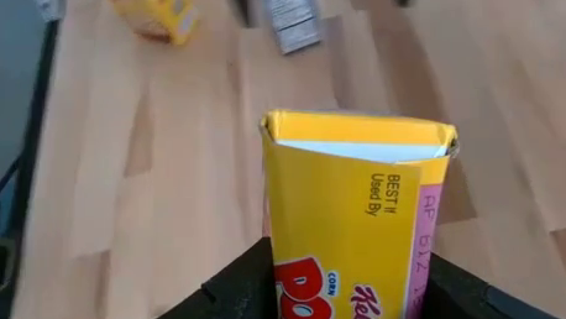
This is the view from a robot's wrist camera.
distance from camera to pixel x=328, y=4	422 mm
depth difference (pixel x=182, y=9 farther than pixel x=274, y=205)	351 mm
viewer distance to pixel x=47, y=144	434 mm
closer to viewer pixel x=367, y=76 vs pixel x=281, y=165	pixel x=281, y=165
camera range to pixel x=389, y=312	73 mm
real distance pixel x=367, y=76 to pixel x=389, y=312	322 mm
